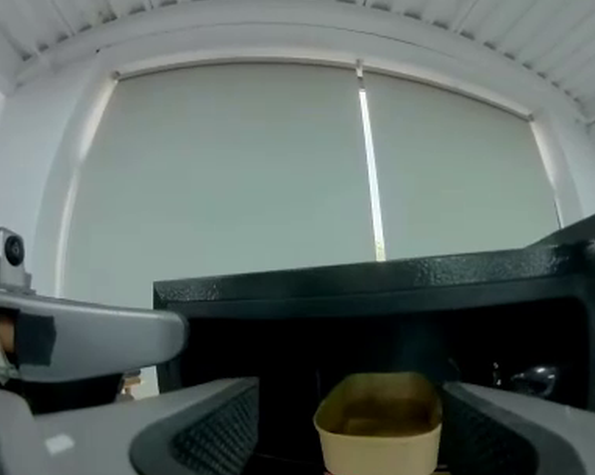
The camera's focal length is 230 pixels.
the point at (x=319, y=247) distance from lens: 116 cm
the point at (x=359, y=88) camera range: 145 cm
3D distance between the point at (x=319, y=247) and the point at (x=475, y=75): 188 cm
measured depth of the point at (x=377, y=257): 116 cm
